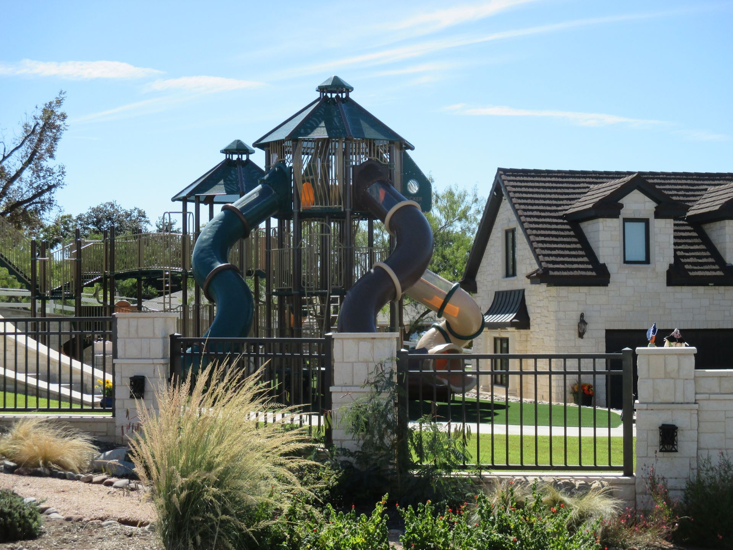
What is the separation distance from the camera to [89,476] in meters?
8.91

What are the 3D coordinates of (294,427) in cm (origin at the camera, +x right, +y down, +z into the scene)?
(-85, 181, 909)

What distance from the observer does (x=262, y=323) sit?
25.5m

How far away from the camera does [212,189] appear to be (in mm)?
21406

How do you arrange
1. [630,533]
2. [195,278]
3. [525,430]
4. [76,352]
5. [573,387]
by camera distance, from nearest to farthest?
[630,533] < [525,430] < [195,278] < [573,387] < [76,352]

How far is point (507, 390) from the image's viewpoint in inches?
348

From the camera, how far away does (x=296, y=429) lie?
8.19 meters

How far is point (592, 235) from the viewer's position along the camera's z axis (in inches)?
831

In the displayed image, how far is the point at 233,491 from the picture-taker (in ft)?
20.7

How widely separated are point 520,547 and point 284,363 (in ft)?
13.3

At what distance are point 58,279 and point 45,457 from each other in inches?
611

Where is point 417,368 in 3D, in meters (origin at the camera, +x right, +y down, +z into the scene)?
(1.16, 2.13, 17.50)

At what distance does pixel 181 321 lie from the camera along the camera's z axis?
2158 centimetres

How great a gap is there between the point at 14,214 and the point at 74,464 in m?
29.3

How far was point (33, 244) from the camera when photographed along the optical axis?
22266 millimetres

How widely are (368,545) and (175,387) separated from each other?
176 inches

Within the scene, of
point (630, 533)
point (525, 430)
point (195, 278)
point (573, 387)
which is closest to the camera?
point (630, 533)

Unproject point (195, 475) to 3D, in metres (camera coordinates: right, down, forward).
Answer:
(-1.37, 1.61, 6.15)

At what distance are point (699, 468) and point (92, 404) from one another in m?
7.88

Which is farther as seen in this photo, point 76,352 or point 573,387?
point 76,352

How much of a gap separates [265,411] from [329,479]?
3.84ft

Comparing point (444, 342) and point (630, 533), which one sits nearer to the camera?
point (630, 533)

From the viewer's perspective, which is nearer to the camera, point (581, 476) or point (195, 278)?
point (581, 476)
